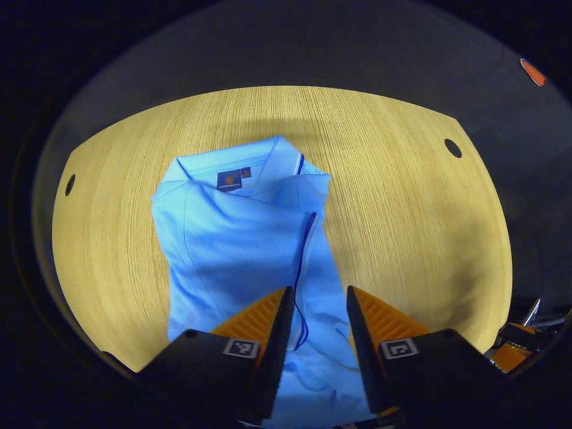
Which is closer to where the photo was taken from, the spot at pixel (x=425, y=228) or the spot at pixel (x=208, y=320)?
the spot at pixel (x=208, y=320)
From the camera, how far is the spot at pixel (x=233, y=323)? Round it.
9 cm
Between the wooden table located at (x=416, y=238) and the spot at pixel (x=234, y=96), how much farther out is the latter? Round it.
6 cm
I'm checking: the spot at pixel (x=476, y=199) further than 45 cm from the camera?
no
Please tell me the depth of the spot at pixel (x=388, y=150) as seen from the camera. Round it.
25 cm
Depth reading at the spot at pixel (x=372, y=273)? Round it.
19 cm
